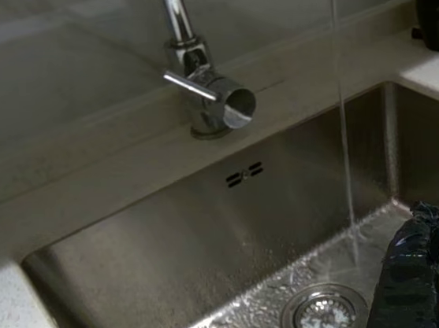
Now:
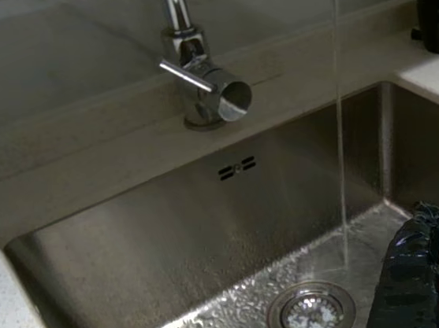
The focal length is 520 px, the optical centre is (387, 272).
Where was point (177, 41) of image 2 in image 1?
[181, 52]
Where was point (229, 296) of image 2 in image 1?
[242, 301]
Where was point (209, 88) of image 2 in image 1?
[213, 97]
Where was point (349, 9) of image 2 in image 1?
[349, 11]
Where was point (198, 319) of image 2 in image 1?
[212, 325]
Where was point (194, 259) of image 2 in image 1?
[206, 266]
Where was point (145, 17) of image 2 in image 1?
[148, 30]
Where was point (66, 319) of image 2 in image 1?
out of view
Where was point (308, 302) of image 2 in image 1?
[320, 304]
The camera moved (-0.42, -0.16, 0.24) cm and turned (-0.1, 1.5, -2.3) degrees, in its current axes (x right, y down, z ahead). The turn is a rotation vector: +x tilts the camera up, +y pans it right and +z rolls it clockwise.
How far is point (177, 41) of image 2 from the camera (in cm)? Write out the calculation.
Match in image 1: (181, 52)
Lens distortion: small
With the camera's turn undone = (181, 52) rotated by (0.1, -1.5, 2.3) degrees = (174, 40)
Parallax in x = 174 - 177 = -3 px, too small to triangulate
Depth by eye ≈ 52.8 cm
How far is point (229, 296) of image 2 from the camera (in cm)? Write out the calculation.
Match in image 1: (242, 301)
Lens distortion: small
With the camera's turn undone = (242, 301) rotated by (0.1, -1.5, 2.3) degrees = (226, 294)
Parallax in x = 226 - 229 = -3 px, too small to triangulate
Depth by eye ≈ 69.2 cm
